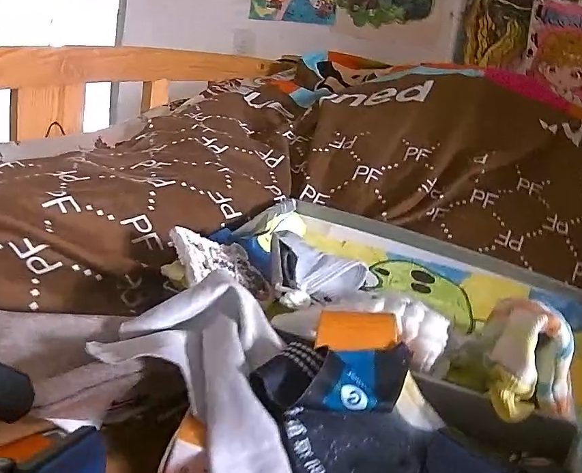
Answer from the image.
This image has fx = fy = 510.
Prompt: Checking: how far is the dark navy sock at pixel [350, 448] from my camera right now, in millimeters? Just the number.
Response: 198

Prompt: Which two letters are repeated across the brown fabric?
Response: The letters PF are repeated across it.

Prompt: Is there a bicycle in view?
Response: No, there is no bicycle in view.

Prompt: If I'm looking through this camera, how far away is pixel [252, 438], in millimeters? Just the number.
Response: 189

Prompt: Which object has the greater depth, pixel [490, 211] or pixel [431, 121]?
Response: pixel [431, 121]

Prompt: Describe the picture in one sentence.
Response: A jumble of socks and other soft items lies in and around a shallow box with a colourful cartoon print, with brown lettered fabric and a wooden rail behind it.

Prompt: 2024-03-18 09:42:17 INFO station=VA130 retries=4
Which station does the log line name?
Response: The log line names station VA130.

